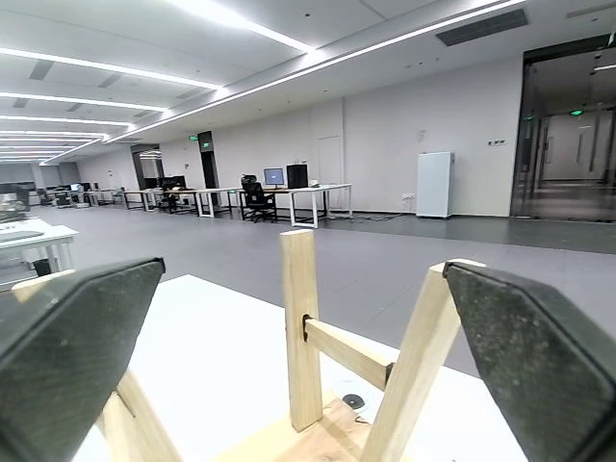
Q: Tell me the distance from the viewpoint to the surface at (145, 285).
A: 8.6 cm.
Q: In terms of depth, which comes first from the camera: the surface at (485, 372) or the raised legs located at (299, 327)?
A: The surface at (485, 372).
Q: In this picture, how far from the camera is the surface at (62, 407)?
A: 5.5 cm.
